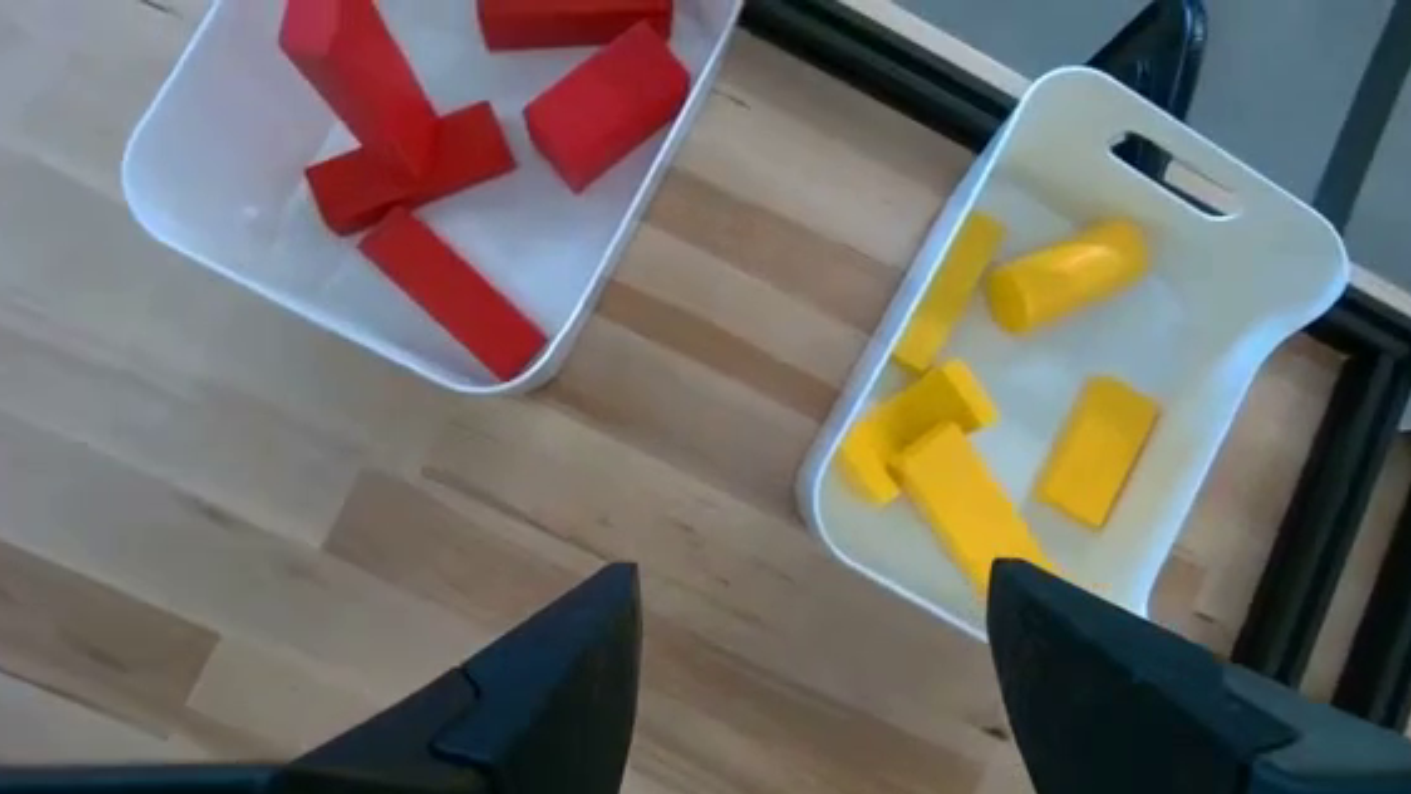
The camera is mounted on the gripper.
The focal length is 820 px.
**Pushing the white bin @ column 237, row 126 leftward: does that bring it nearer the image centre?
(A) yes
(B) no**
B

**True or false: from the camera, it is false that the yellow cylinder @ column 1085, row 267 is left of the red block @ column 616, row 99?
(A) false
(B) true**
B

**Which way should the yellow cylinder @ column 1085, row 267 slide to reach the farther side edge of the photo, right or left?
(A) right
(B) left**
B

